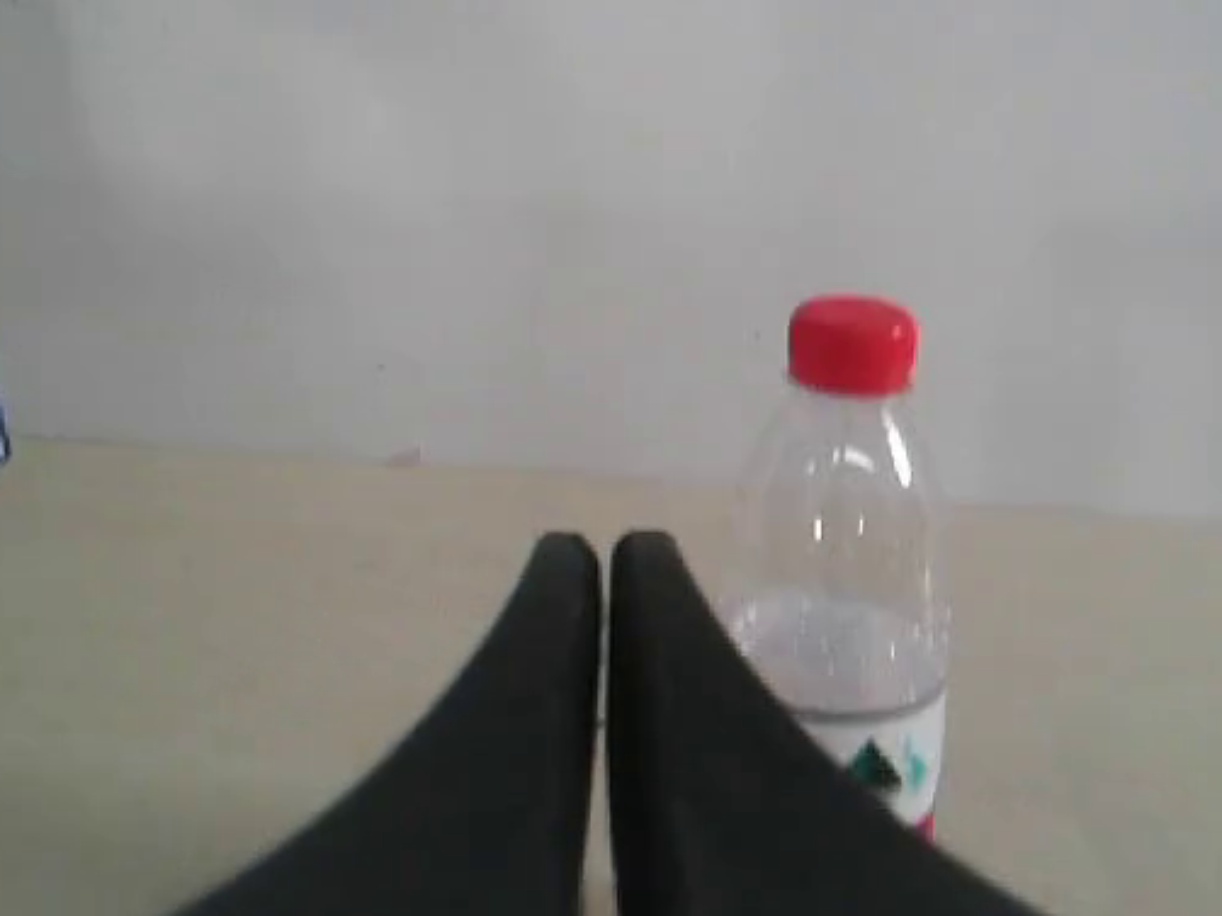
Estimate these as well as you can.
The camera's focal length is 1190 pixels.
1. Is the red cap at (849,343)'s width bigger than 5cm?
No.
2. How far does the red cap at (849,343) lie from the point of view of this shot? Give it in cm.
29.0cm.
